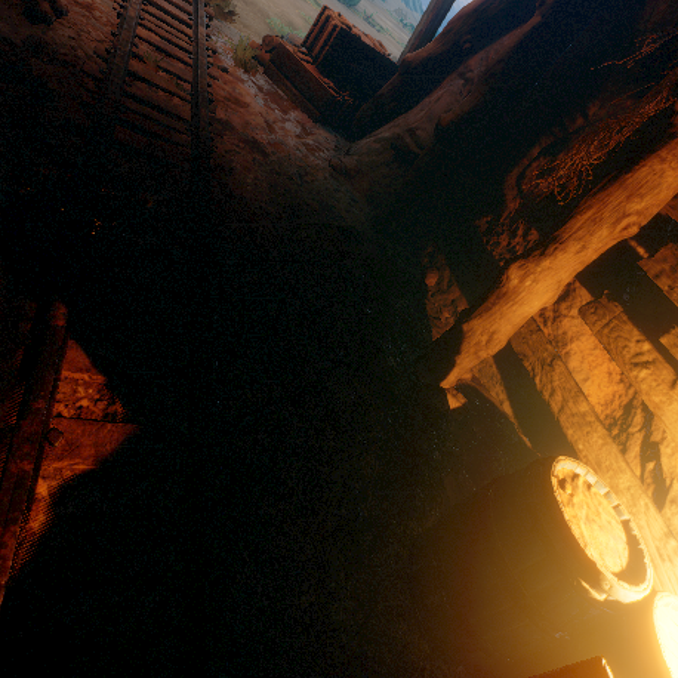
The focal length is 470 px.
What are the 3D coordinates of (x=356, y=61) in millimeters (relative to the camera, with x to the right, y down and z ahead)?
(232, -3614, 5804)

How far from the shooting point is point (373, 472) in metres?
2.89

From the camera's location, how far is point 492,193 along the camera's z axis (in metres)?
4.51

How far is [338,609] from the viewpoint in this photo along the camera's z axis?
2.29 metres

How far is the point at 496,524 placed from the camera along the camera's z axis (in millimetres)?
2156

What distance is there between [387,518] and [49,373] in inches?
71.8

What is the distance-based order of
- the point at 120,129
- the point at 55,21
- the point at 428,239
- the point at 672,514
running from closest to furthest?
the point at 672,514, the point at 120,129, the point at 55,21, the point at 428,239

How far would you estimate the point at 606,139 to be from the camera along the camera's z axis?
2.73m

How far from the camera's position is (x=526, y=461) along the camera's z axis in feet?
12.5

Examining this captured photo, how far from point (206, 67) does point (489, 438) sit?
14.9 ft

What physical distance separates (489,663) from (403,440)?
3.86ft

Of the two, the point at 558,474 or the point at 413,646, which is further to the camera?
the point at 413,646

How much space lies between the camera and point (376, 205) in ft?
17.4

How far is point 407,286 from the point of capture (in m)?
4.73

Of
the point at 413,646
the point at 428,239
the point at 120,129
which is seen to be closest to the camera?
the point at 413,646

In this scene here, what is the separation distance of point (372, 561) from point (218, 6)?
22.8 ft

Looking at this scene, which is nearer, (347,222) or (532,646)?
(532,646)

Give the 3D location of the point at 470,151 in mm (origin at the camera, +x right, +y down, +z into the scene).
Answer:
(1281, -1826, 4360)

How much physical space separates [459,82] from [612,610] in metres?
4.89

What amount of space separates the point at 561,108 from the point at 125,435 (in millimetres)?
4150

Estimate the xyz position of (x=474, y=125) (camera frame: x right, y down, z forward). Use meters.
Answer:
(1.28, -2.02, 4.19)

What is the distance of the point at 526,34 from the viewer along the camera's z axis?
371cm

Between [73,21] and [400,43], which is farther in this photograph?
[400,43]
